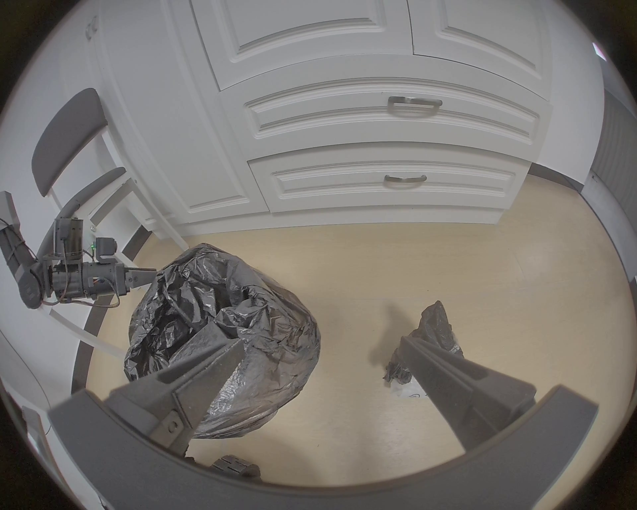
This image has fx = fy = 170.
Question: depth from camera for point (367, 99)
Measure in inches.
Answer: 10.0 inches

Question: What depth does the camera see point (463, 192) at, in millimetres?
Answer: 377 millimetres

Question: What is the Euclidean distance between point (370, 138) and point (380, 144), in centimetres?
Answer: 2.8 centimetres

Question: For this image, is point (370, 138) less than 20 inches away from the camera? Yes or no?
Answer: yes

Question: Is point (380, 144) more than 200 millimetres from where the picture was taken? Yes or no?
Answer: yes

